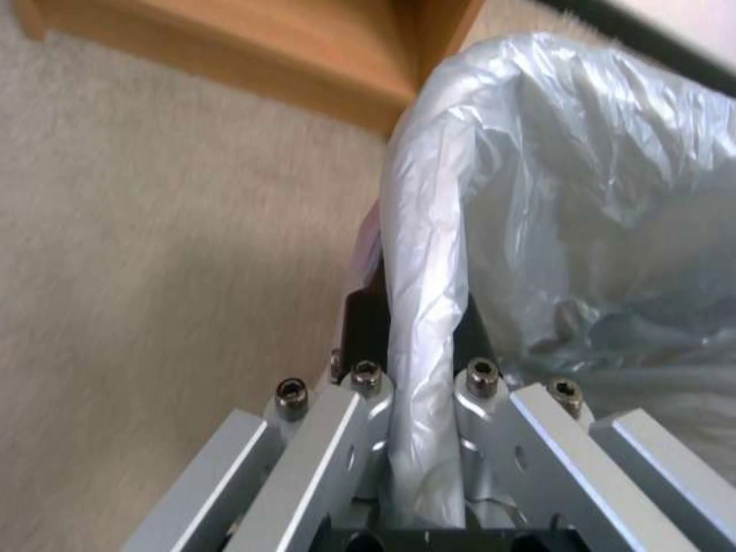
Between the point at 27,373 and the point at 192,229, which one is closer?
the point at 27,373

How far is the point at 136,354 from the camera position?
0.312 metres

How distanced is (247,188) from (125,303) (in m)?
0.139

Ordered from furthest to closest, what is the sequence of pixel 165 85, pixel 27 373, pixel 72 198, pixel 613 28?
pixel 613 28 → pixel 165 85 → pixel 72 198 → pixel 27 373

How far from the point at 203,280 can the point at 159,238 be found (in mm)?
50

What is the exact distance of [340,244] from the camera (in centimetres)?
40.8

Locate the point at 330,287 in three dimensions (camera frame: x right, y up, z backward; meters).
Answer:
(-0.040, -0.009, -0.391)

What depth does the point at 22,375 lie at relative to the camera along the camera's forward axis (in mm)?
280

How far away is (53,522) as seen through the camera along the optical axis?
263 mm

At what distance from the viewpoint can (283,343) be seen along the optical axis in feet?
1.173

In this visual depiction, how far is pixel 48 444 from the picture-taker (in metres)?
0.274

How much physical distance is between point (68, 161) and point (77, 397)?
16.2cm

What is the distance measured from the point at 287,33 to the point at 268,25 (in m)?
0.018

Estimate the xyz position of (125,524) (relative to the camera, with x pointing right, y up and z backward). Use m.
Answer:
(-0.182, -0.140, -0.278)

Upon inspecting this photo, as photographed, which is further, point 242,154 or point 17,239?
point 242,154

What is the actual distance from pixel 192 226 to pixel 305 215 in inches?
4.41

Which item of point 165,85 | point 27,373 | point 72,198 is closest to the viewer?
point 27,373

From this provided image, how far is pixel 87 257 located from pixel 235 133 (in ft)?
0.540

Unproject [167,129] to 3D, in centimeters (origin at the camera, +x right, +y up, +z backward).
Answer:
(-20.3, 11.1, -37.6)

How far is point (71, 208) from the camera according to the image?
0.325 m

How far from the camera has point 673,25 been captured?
77.0cm

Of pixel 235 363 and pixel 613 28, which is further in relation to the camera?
pixel 613 28

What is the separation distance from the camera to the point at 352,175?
0.439 m
